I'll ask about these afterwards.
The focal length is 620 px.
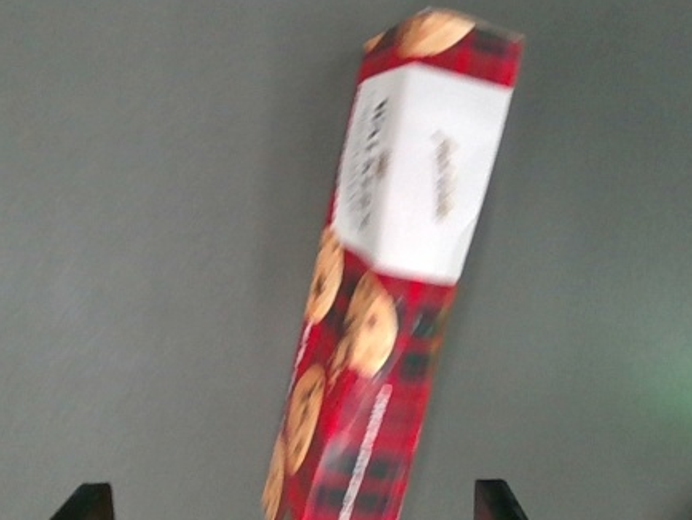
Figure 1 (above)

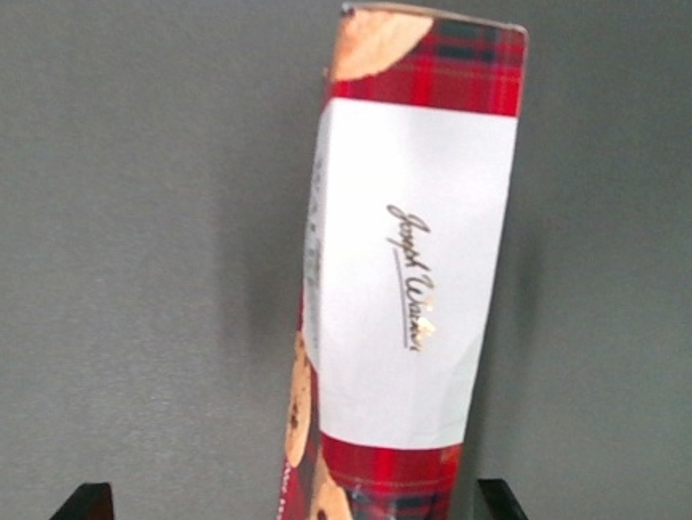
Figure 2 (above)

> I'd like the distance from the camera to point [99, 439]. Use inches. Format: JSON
{"estimate_in": 9}
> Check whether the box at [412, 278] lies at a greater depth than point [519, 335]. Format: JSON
{"estimate": false}
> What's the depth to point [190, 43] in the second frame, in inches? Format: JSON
{"estimate_in": 8}
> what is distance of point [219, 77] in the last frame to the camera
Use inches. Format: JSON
{"estimate_in": 8}
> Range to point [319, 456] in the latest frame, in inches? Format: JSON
{"estimate_in": 6}
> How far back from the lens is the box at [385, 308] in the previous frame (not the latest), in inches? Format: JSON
{"estimate_in": 9}
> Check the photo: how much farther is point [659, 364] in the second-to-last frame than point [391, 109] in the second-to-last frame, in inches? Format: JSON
{"estimate_in": 6}
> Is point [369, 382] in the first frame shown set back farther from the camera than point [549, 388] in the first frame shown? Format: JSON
{"estimate": false}
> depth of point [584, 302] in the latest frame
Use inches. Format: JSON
{"estimate_in": 9}
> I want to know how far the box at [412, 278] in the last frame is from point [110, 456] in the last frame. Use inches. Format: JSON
{"estimate_in": 6}
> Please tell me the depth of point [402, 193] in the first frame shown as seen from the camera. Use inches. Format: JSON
{"estimate_in": 9}
